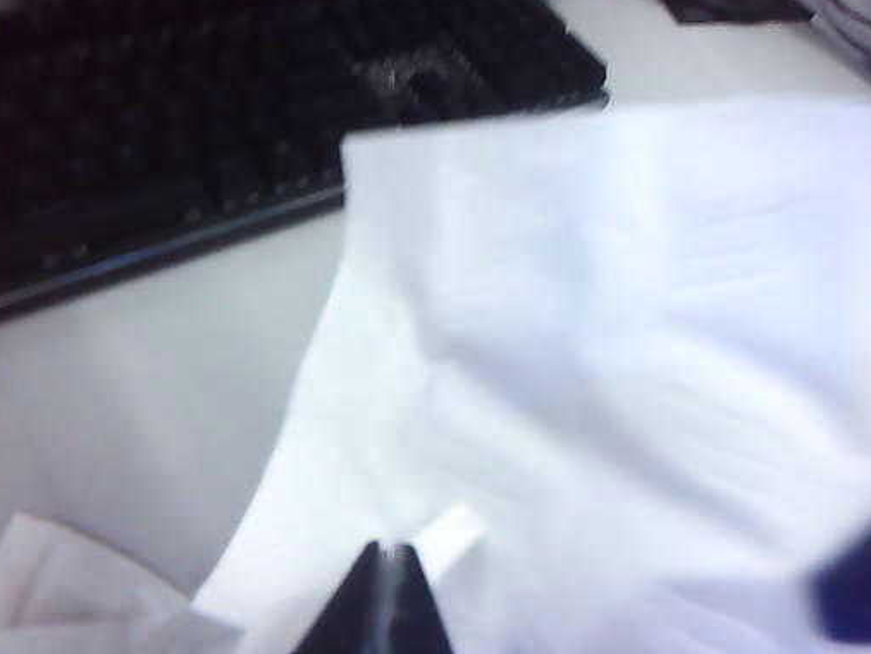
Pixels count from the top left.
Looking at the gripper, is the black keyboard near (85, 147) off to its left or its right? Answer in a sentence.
To grasp the black keyboard near (85, 147), the jaws have to slide left.
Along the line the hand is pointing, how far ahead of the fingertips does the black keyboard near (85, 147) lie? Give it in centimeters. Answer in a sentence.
Measured along the approach axis, the fingertips are short of the black keyboard near (85, 147) by 23.0 cm.
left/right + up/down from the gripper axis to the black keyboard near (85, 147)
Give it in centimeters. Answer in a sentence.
The sideways and vertical offset from the gripper's axis to the black keyboard near (85, 147) is 14.7 cm left and 4.0 cm down.
